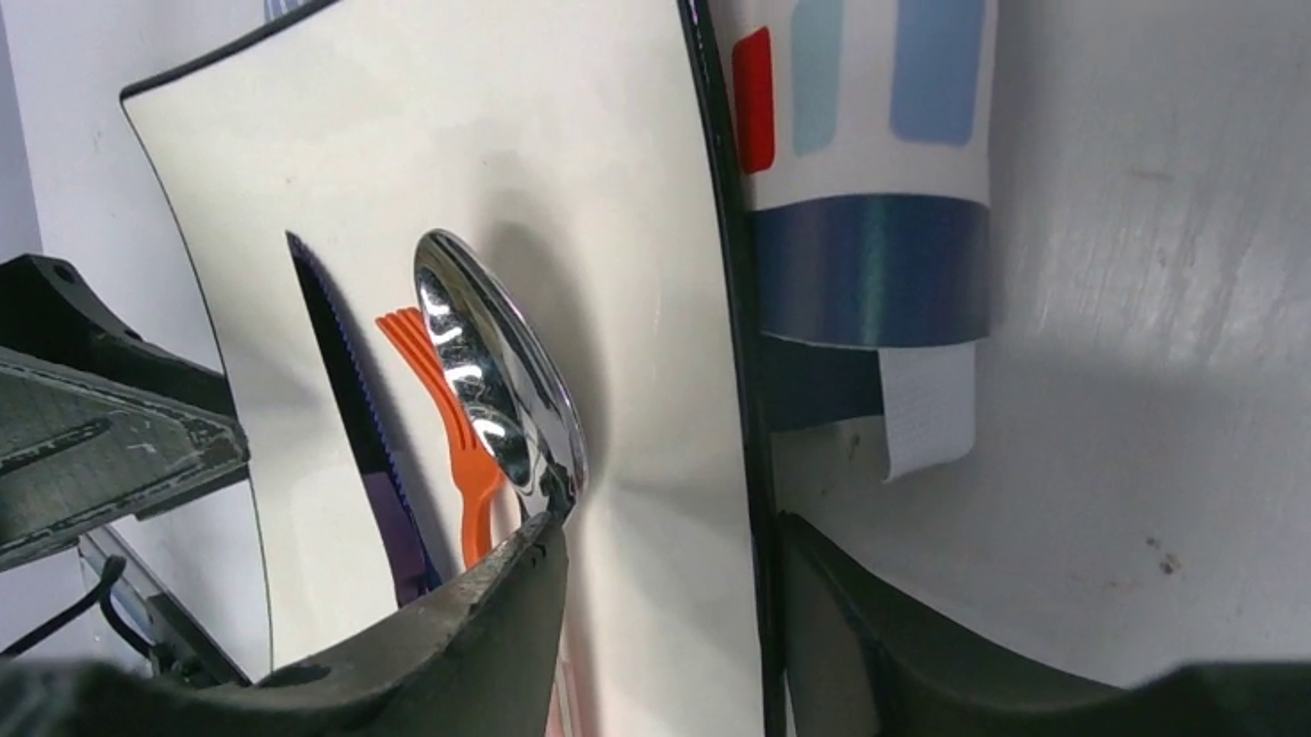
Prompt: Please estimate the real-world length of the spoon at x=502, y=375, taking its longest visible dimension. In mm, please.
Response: 58 mm.

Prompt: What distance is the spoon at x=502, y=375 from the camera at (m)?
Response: 0.145 m.

